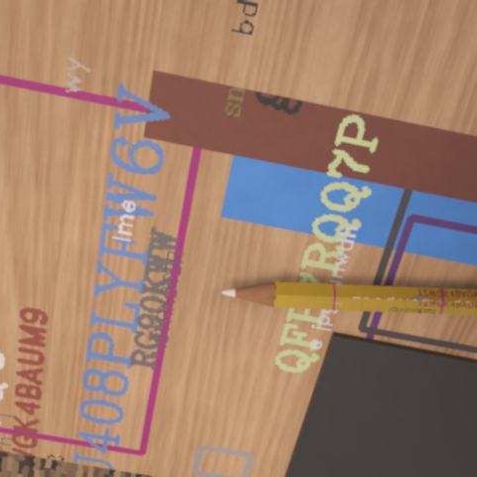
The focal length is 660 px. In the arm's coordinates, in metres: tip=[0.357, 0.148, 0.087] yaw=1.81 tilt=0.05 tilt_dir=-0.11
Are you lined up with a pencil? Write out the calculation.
Pencil: at (393, 299)
Spot straight below the gripper: (244, 228)
Gap right in the picture ≈ 0.046 m
Gap up in the picture ≈ -0.019 m
Picture right, in the arm's axes = (cos(yaw), sin(yaw)) = (cos(1.81), sin(1.81)) = (-0.237, 0.972)
Picture up, in the arm's axes = (-sin(yaw), cos(yaw)) = (-0.972, -0.237)
Move = gap right · picture right + gap up · picture up = 0.046 · (-0.237, 0.972) + (-0.019) · (-0.972, -0.237) = (0.008, 0.049) m
Target = tip + move = (0.357, 0.148) + (0.008, 0.049) = (0.365, 0.197) m
Length of the move = √(0.008² + 0.049²) = 0.050 m
Lined up (within 0.02 m)? 0.050 ≥ 0.02, so no
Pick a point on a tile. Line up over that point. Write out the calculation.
Tile: at (404, 411)
Spot straight below the gripper: (244, 228)
Gap right in the picture ≈ 0.056 m
Gap up in the picture ≈ -0.068 m
Picture right, in the arm's axes = (cos(yaw), sin(yaw)) = (cos(1.81), sin(1.81)) = (-0.237, 0.972)
Picture up, in the arm's axes = (-sin(yaw), cos(yaw)) = (-0.972, -0.237)
Move = gap right · picture right + gap up · picture up = 0.056 · (-0.237, 0.972) + (-0.068) · (-0.972, -0.237) = (0.053, 0.071) m
Target = tip + move = (0.357, 0.148) + (0.053, 0.071) = (0.410, 0.219) m
Length of the move = √(0.053² + 0.071²) = 0.089 m
Lined up to begin with (within 0.02 m)? 0.089 ≥ 0.02, so no
